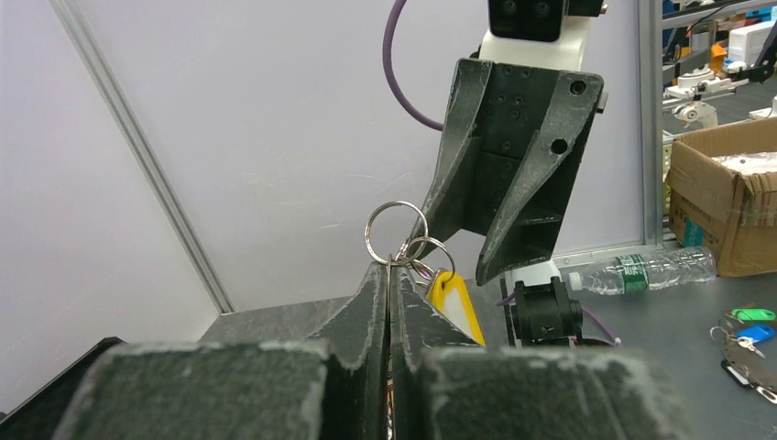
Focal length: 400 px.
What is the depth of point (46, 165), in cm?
69.1
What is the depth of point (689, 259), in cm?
64.0
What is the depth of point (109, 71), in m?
0.819
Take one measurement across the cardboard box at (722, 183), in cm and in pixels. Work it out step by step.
Physical size ≈ 26.4 cm
Opposite edges: (722, 126), (722, 275)
Size in pixels = 275 - 126 = 149 px
